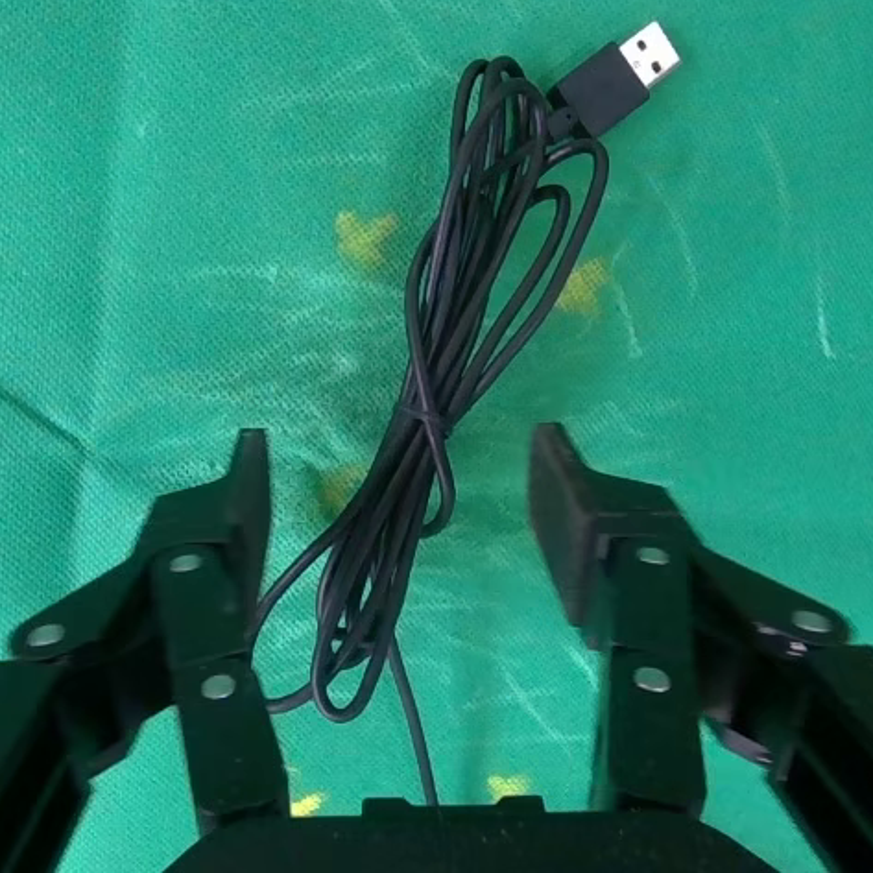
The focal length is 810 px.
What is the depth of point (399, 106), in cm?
17.5
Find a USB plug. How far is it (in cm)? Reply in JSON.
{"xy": [598, 93], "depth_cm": 17.6}
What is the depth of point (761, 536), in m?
0.217
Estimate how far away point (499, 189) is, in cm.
17.1
